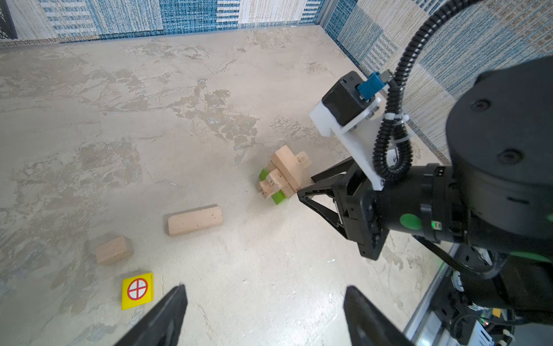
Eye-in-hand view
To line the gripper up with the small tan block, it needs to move 0.177 meters to the left.
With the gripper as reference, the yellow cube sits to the left.
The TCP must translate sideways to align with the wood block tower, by 0.026 meters to the right.
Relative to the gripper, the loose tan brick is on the left.
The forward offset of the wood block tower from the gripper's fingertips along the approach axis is 0.175 meters.
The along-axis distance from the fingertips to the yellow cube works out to 0.083 meters.
